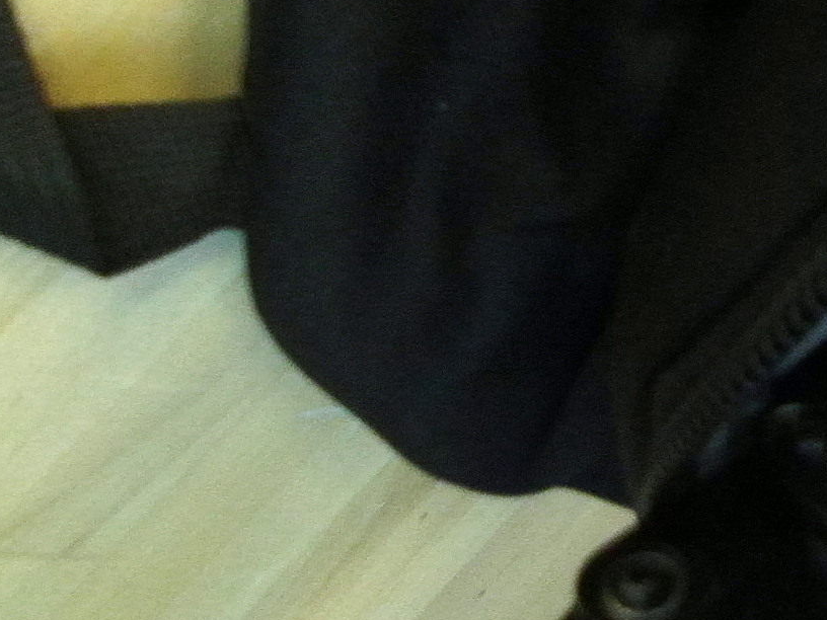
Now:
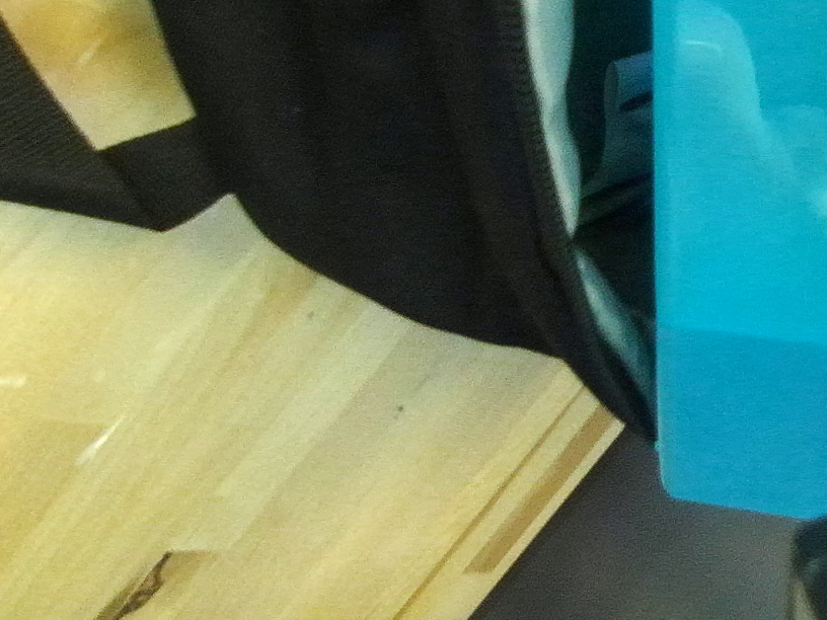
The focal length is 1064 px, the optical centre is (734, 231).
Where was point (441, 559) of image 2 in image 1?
out of view
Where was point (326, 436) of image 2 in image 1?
out of view
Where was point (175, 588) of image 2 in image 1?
out of view
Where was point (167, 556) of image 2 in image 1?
out of view
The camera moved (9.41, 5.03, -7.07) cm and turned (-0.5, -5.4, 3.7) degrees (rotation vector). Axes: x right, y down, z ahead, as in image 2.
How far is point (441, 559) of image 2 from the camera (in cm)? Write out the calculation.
Match in image 1: out of view, so can't triangulate
Estimated depth ≈ 53.8 cm
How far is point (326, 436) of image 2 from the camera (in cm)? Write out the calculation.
Match in image 1: out of view, so can't triangulate
Estimated depth ≈ 41.1 cm
